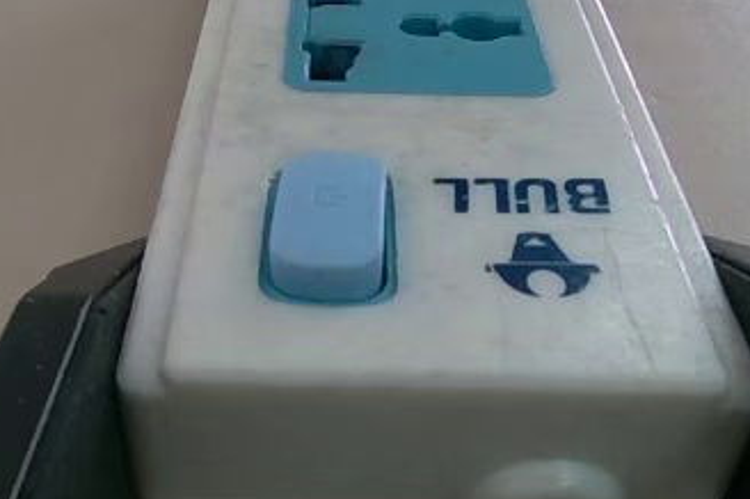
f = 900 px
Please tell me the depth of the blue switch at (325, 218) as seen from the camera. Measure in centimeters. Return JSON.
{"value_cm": 8.7}
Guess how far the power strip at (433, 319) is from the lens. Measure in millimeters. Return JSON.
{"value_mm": 82}
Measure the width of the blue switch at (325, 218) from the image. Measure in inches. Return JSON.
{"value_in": 0.4}
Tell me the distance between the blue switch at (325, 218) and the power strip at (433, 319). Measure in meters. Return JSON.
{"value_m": 0.014}
